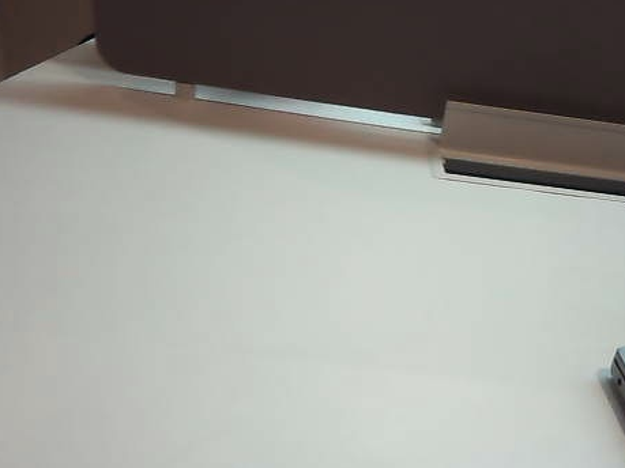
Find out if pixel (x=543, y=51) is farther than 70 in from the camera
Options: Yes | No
No
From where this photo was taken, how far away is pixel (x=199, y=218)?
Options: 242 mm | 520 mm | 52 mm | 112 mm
520 mm
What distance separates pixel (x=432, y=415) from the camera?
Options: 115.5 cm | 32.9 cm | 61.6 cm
32.9 cm
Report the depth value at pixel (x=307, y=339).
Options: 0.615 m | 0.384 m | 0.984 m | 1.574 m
0.384 m
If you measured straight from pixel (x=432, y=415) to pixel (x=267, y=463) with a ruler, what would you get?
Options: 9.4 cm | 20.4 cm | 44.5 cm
9.4 cm
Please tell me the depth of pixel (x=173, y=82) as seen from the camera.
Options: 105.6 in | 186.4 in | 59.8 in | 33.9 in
33.9 in
